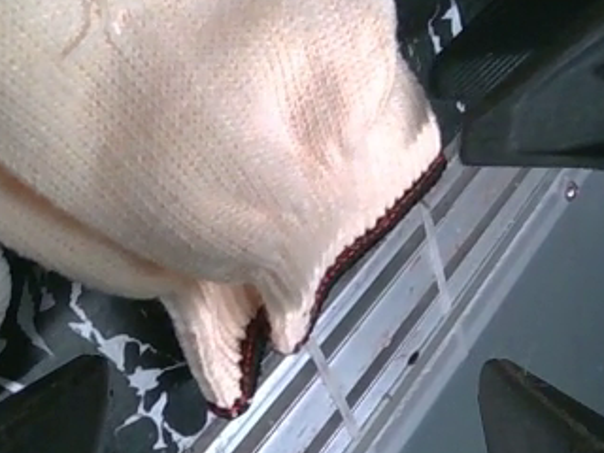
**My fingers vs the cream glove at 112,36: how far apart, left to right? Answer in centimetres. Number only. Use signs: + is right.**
-3.0

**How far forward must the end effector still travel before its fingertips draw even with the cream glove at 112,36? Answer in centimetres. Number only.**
2.8

